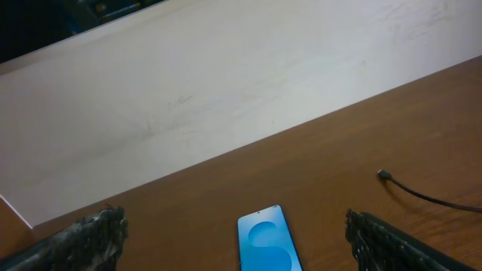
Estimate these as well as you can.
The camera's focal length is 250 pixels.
The image puts the phone at pixel (268, 254) at a depth of 31.5 centimeters.
The lateral offset of the phone at pixel (268, 254) from the gripper fingertips is 3.5 centimeters right.
